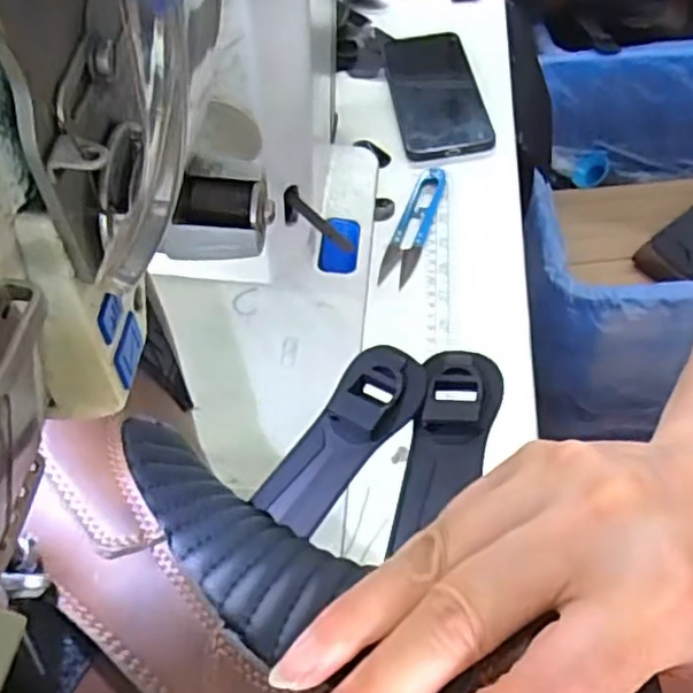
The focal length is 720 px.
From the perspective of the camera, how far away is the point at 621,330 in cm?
72.1

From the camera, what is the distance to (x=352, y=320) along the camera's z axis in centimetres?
50.4

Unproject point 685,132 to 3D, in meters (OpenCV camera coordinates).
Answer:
(0.523, -0.331, 1.024)

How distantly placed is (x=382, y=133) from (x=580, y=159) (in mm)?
576

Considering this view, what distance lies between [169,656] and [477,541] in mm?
94

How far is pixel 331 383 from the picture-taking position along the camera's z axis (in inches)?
18.84

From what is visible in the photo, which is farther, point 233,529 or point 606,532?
point 233,529

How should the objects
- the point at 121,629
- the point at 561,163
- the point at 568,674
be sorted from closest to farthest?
the point at 568,674
the point at 121,629
the point at 561,163

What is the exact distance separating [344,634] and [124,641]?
6.6cm

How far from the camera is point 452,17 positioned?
75.9 cm

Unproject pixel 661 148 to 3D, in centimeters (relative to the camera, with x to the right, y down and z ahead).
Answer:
(49.5, -31.1, 104.9)

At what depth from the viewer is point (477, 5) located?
74.7 cm

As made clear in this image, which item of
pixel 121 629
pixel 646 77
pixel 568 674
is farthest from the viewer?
pixel 646 77

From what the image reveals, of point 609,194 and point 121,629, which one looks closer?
point 121,629

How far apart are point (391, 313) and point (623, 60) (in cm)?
68.8

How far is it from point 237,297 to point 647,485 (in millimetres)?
371

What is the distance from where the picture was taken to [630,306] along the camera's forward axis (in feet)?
2.312

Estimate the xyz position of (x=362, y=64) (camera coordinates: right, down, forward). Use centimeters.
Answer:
(1.6, -27.3, 67.5)

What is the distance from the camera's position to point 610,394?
2.569 ft

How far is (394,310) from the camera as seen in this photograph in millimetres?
508

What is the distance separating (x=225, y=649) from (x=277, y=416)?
0.254 metres

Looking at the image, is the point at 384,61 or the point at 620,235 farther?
the point at 620,235

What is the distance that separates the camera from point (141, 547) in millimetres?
230
